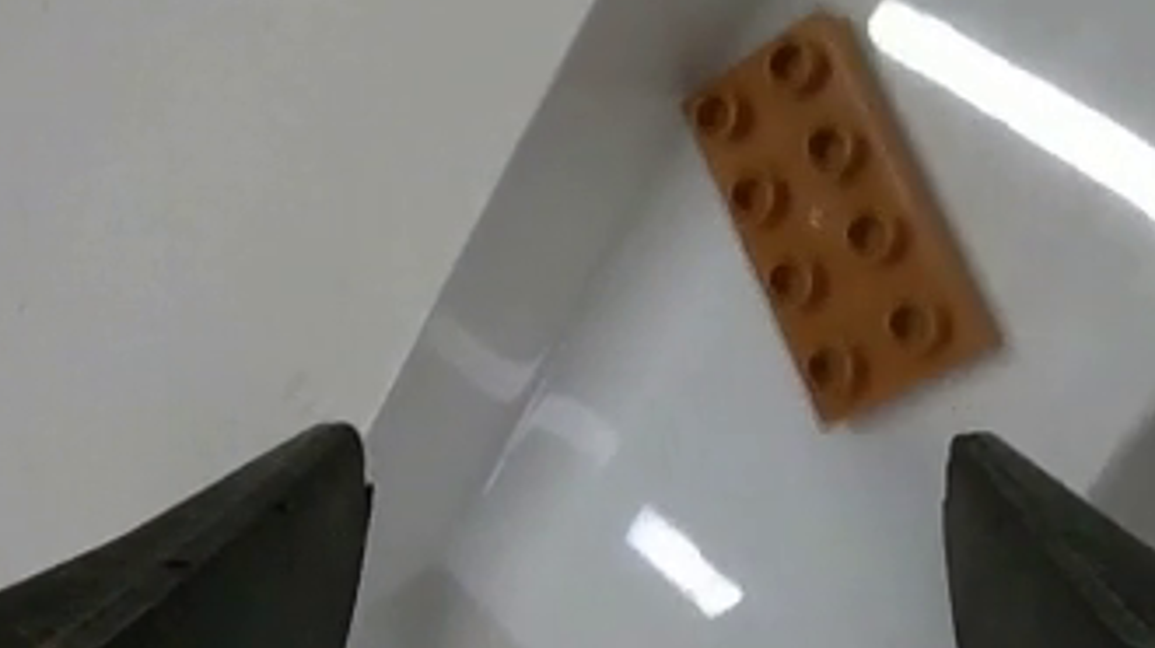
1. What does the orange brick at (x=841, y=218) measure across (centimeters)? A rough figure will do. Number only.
3
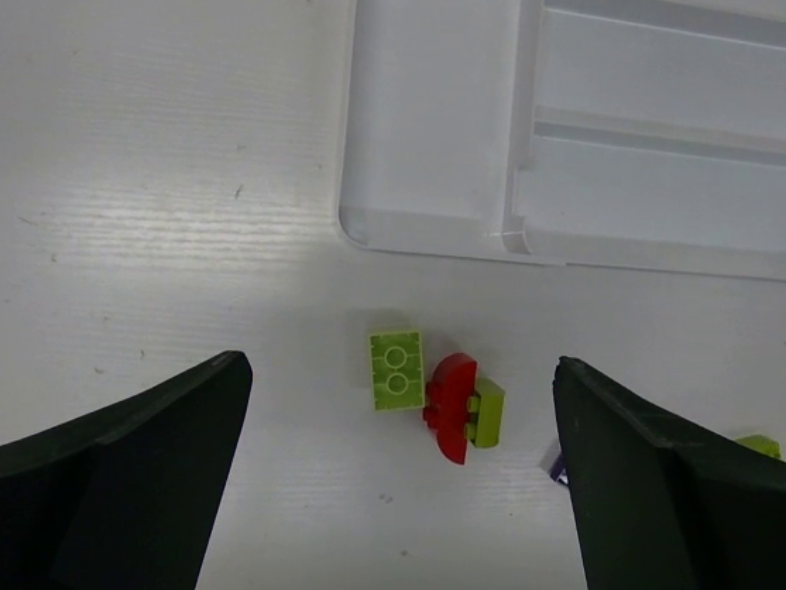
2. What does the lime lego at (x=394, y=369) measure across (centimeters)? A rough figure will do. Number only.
3
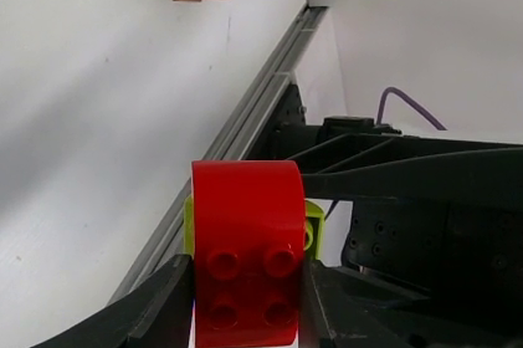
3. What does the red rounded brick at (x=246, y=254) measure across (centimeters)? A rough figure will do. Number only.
3
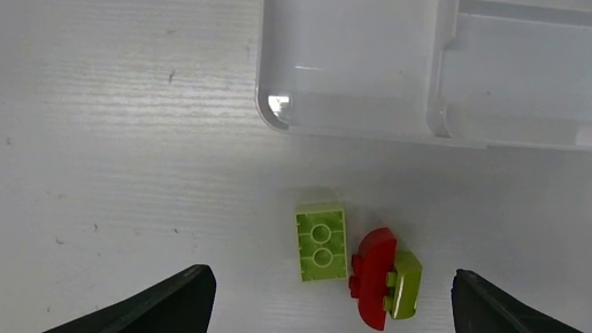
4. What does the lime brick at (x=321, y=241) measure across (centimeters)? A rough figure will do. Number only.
3
